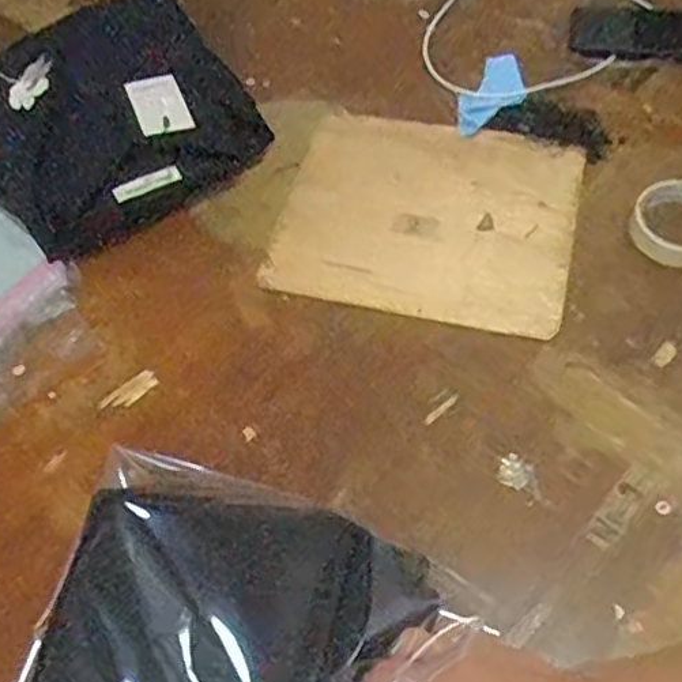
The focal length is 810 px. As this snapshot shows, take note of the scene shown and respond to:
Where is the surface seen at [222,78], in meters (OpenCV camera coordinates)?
(-0.122, -0.271, 0.842)

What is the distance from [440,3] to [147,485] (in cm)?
69.6

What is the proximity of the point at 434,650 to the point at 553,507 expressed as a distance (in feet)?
0.590

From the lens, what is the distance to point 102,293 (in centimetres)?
76.9

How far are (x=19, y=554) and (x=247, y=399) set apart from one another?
224mm

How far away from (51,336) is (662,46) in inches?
28.50

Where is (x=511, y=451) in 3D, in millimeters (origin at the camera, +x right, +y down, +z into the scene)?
(141, 91, 675)

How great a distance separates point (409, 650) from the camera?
0.529 meters

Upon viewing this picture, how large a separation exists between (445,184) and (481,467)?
307 mm

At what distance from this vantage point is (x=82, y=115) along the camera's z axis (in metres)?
0.816

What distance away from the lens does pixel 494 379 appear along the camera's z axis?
0.714 metres

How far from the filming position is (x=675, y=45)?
36.16 inches

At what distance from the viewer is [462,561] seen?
0.623m

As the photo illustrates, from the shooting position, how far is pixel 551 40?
37.37 inches

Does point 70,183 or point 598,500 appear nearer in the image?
point 598,500

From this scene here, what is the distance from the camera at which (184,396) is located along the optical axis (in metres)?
0.718

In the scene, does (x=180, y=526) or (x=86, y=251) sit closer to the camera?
(x=180, y=526)

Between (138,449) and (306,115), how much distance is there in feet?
1.391

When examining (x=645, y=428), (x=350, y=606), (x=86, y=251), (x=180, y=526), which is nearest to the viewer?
(x=350, y=606)

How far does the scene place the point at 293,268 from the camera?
786mm

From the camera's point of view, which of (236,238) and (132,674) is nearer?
(132,674)

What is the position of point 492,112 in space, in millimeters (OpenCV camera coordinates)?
(158, -239, 859)

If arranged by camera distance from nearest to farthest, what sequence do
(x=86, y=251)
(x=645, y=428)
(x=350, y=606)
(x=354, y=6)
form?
(x=350, y=606) → (x=645, y=428) → (x=86, y=251) → (x=354, y=6)
